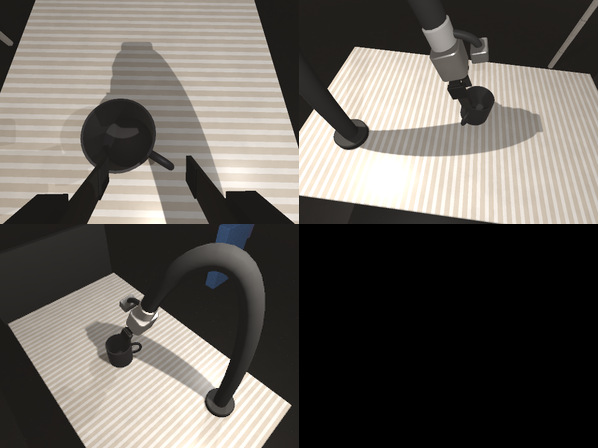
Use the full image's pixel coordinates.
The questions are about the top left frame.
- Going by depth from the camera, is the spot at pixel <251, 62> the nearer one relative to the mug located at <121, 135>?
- no
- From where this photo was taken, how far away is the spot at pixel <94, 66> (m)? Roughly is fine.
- Approximately 0.30 m.
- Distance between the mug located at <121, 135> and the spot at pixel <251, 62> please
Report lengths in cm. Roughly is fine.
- approx 31 cm
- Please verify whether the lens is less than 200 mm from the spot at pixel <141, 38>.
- no
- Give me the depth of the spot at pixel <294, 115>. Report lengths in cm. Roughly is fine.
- 94 cm from the camera.
